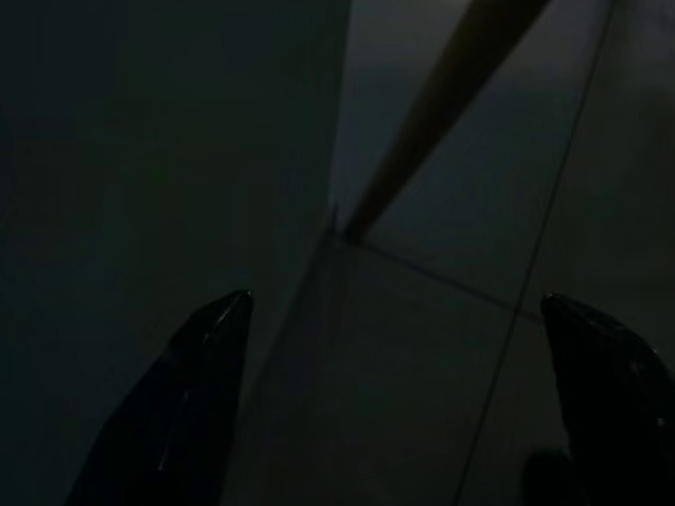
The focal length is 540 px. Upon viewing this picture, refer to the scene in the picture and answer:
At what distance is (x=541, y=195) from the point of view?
31.49 inches

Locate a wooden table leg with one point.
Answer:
(465,75)

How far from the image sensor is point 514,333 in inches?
28.87

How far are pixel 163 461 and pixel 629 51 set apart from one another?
40.22 inches

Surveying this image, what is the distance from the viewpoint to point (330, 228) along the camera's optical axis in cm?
76.4

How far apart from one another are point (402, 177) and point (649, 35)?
0.601m

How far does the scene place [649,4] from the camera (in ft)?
2.944

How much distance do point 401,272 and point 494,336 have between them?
0.510 feet

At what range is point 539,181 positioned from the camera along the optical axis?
807mm

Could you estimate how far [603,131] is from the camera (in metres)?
0.837

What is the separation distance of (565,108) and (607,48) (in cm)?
14.3

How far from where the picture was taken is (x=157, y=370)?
84 millimetres

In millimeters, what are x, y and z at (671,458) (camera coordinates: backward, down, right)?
(-67, 26, 43)

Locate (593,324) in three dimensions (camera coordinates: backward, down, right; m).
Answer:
(-0.092, 0.012, 0.045)

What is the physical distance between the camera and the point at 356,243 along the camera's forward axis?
76.5 centimetres
